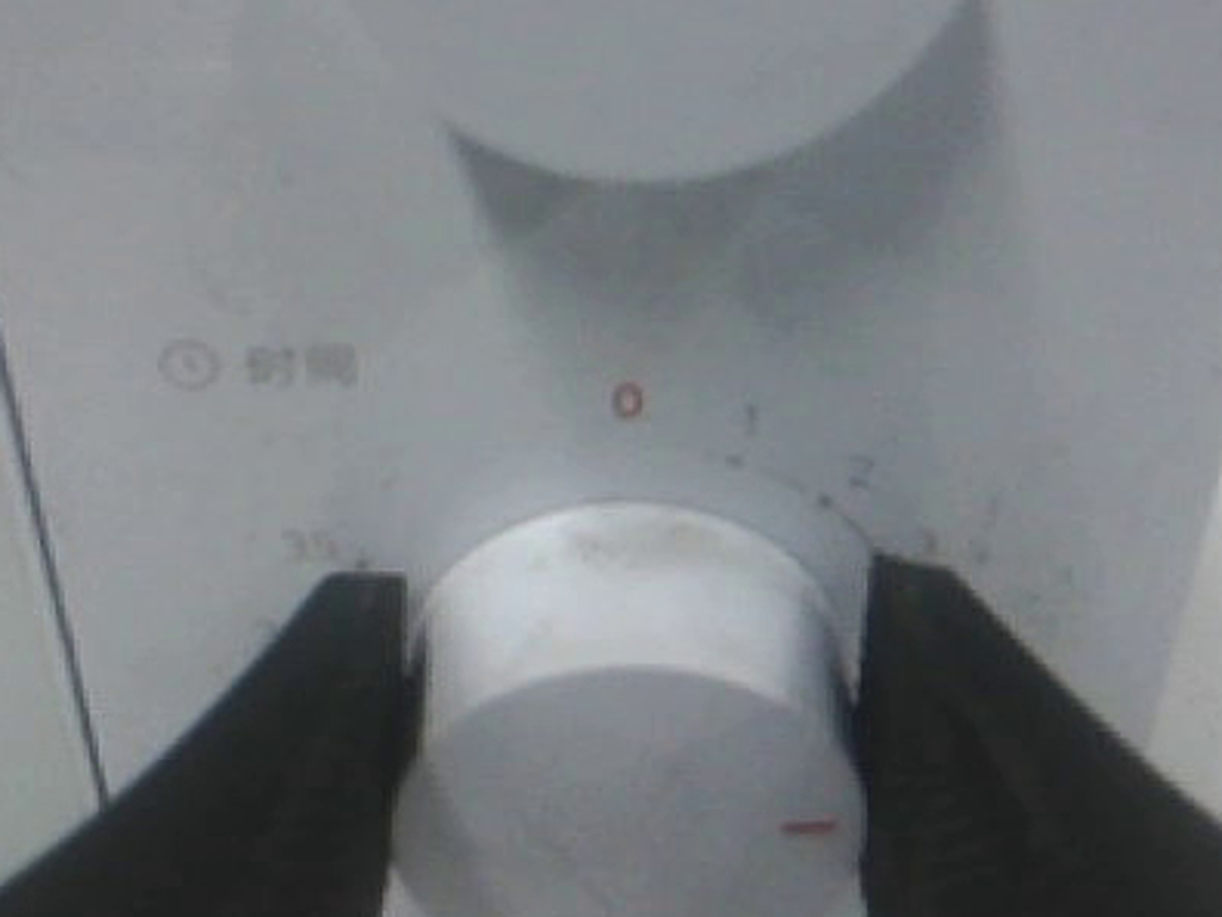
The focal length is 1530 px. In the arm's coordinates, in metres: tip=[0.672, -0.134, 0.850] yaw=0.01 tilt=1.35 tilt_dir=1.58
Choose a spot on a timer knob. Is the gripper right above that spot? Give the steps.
Timer knob: pixel (627, 745)
Where the gripper would land: (629, 683)
Gap right in the picture: about 0.000 m
Gap up in the picture: about -0.009 m
Picture right, in the arm's axes = (cos(yaw), sin(yaw)) = (cos(0.01), sin(0.01)) = (1.000, 0.010)
Picture up, in the arm's axes = (-sin(yaw), cos(yaw)) = (-0.010, 1.000)
Move = gap right * picture right + gap up * picture up = 0.000 * (1.000, 0.010) + (-0.009) * (-0.010, 1.000) = (0.000, -0.009) m
Goal = tip + move = (0.672, -0.134) + (0.000, -0.009) = (0.672, -0.143) m
Distance to move = sqrt(0.000^2 + (-0.009)^2) = 0.009 m
Lined up (within 0.02 m)? 0.009 < 0.02, so yes
